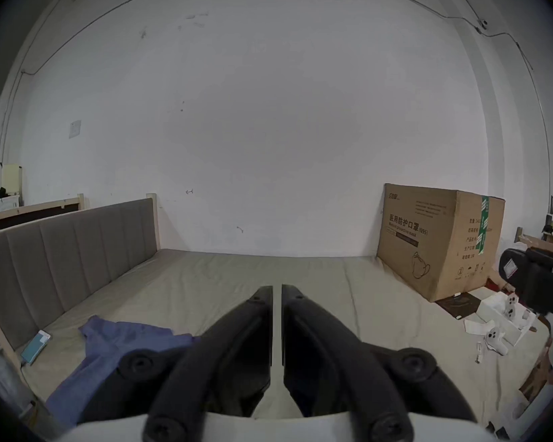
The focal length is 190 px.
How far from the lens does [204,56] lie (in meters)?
0.906

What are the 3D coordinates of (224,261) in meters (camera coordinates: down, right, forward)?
(0.237, -0.298, 1.072)

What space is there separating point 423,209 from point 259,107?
106.0 cm

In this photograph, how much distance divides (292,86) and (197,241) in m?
1.162

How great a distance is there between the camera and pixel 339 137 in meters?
1.049

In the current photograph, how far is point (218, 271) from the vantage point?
3.071 ft

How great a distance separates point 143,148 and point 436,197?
1.716m

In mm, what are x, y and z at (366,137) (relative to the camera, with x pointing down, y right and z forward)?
(-523, 573, 1045)

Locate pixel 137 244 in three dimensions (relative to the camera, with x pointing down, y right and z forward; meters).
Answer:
(0.146, -0.796, 0.903)

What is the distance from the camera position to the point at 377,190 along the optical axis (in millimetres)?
1120

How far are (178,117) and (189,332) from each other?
1194 mm

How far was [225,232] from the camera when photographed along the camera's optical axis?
3.835ft

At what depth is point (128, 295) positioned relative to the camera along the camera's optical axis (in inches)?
23.74

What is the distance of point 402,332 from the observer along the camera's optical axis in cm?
48.5

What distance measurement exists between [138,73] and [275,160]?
131.9cm

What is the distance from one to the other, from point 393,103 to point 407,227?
0.847m

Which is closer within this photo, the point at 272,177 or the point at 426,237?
the point at 426,237

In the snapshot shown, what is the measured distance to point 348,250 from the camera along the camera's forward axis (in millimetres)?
1201

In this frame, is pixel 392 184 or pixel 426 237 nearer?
pixel 426 237

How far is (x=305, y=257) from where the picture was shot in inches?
46.50
